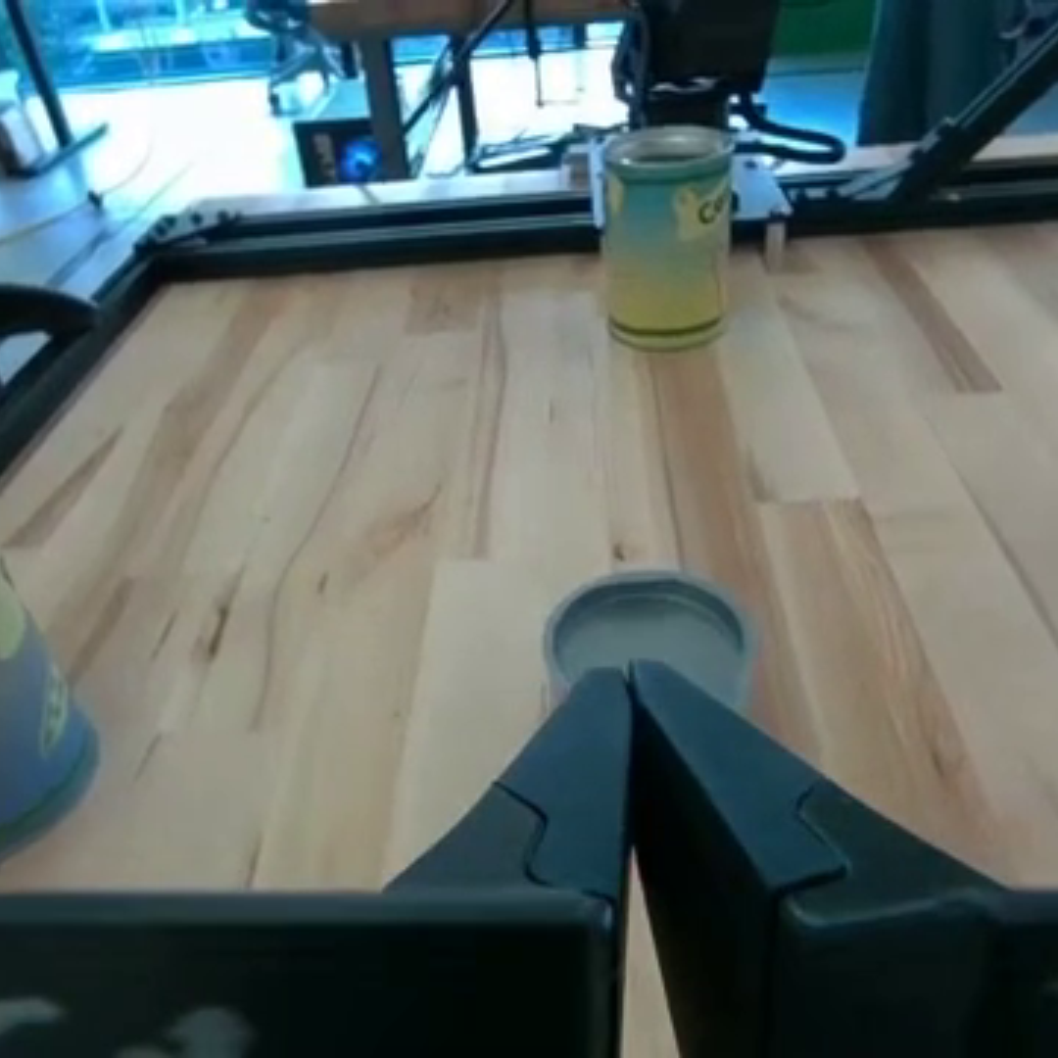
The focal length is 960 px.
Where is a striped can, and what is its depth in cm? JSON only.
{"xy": [662, 163], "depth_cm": 47.5}
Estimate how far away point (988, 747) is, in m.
0.291
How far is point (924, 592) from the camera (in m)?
0.348
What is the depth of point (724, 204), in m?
0.487
